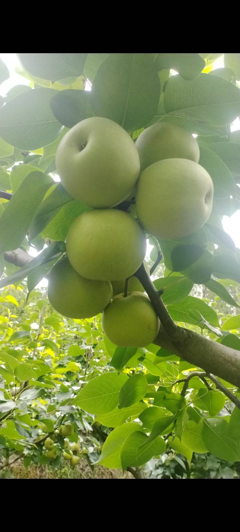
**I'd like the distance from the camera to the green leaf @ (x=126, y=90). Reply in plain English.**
Looks like 17.5 inches.

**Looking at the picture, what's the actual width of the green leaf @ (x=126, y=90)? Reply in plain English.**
I'd estimate 2.5 inches.

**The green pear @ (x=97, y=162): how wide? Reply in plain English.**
Something like 3.2 inches.

